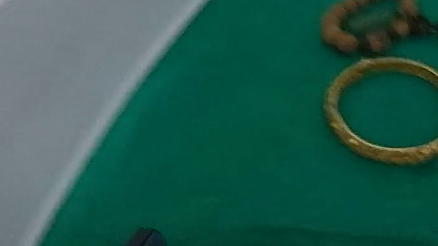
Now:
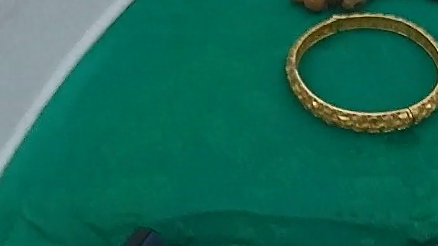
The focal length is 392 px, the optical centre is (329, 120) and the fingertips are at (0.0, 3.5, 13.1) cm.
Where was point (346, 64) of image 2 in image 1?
[375, 104]
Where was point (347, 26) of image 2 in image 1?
[375, 69]
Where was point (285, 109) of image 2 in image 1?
[325, 143]
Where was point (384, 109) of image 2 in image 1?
[409, 145]
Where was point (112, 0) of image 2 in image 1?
[157, 37]
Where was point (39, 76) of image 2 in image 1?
[95, 108]
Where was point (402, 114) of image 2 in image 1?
[424, 149]
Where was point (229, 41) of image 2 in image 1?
[270, 81]
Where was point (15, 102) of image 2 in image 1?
[76, 132]
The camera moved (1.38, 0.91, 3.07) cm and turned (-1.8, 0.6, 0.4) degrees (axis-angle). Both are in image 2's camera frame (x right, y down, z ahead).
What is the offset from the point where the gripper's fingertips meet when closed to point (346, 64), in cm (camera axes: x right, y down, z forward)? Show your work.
Match in image 1: (375, 104)
Lens distortion: small
Without the rotation = (375, 104) rotated by (1.8, -0.6, -0.4) degrees = (371, 91)
Disparity in y = 91 - 64 = 27 px
Pixels from centre = 91 - 120 = -29 px
Depth = (focal length × move down - pixels from centre × move ahead) / disparity = (392 × 0.91 - (-29) × 3.07) / 27 = (356.72 - (-89.03)) / 27 = 445.75 / 27 = 16.5 cm
Right of the camera = (x - centre x) × depth / focal length = (346 - 329) × 16.5 / 392 = 0.7 cm
Down from the camera = (y - centre y) × depth / focal length = (64 - 120) × 16.5 / 392 = -2.4 cm
Offset = (right, down, depth) - fingertips = (0.7, -2.4, 16.5) - (0.0, 3.5, 13.1) = (0.7, -5.9, 3.4) cm
Between the fingers? no
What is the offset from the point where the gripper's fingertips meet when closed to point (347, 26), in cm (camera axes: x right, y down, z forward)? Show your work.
Match in image 1: (375, 69)
Lens distortion: small
Without the rotation = (375, 69) rotated by (1.8, -0.6, -0.4) degrees = (371, 56)
Disparity in y = 56 - 26 = 30 px
Pixels from centre = 56 - 120 = -64 px
Depth = (focal length × move down - pixels from centre × move ahead) / disparity = (392 × 0.91 - (-64) × 3.07) / 30 = (356.72 - (-196.48)) / 30 = 553.2 / 30 = 18.4 cm
Right of the camera = (x - centre x) × depth / focal length = (347 - 329) × 18.4 / 392 = 0.8 cm
Down from the camera = (y - centre y) × depth / focal length = (26 - 120) × 18.4 / 392 = -4.4 cm
Offset = (right, down, depth) - fingertips = (0.8, -4.4, 18.4) - (0.0, 3.5, 13.1) = (0.8, -7.9, 5.3) cm
Between the fingers? no
